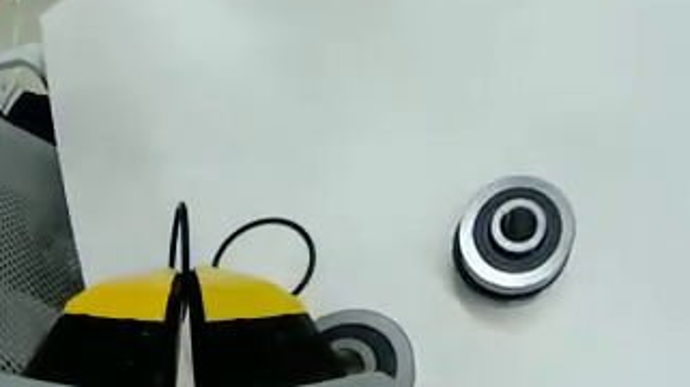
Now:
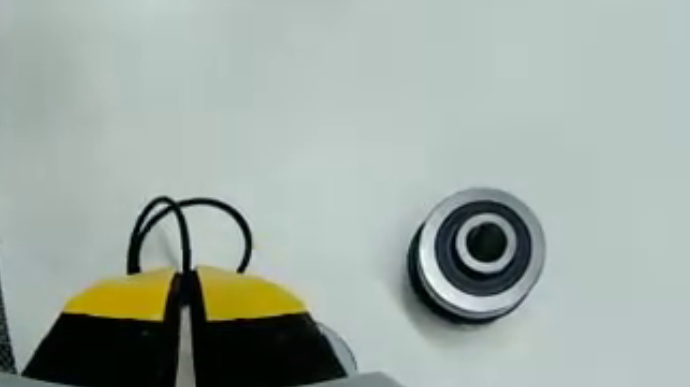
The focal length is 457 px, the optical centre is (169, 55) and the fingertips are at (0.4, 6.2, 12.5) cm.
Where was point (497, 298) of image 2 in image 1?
[531, 274]
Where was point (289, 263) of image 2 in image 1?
[343, 265]
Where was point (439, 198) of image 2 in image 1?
[475, 190]
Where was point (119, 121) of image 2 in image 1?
[186, 158]
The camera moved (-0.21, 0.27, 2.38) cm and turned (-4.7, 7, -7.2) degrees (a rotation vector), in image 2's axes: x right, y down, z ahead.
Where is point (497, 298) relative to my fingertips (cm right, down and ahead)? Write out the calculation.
Match in image 1: (531, 274)
Lens distortion: large, but it has little effect on this depth
With the camera's turn undone = (531, 274) rotated by (4.7, -7, 7.2) degrees = (413, 250)
Shift in x = 413 − 497 = -84 px
Pixels from centre = 413 − 169 = 244 px
Depth = (focal length × move right − pixels from centre × move ahead) ÷ shift = (457 × (-0.21) − 244 × 2.38) ÷ (-84) = (-95.97 − 580.72) ÷ (-84) = -676.69 ÷ (-84) = 8.1 cm
Right of the camera ≈ 8.3 cm
Down from the camera ≈ 6.1 cm
From the fingertips = (right, down, depth) − fingertips = (8.3, 6.1, 8.1) − (0.4, 6.2, 12.5) = (7.9, -0.1, -4.4) cm
Would closing now pinch that exact spot? no
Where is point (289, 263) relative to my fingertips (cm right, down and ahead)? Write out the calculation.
Match in image 1: (343, 265)
Lens distortion: too large to triangulate
Depth by eye ≈ 13.6 cm
Right of the camera ≈ 3.9 cm
Down from the camera ≈ 6.9 cm
From the fingertips = (right, down, depth) − fingertips = (3.9, 6.9, 13.6) − (0.4, 6.2, 12.5) = (3.5, 0.7, 1.1) cm
Would closing now pinch that exact spot? maybe
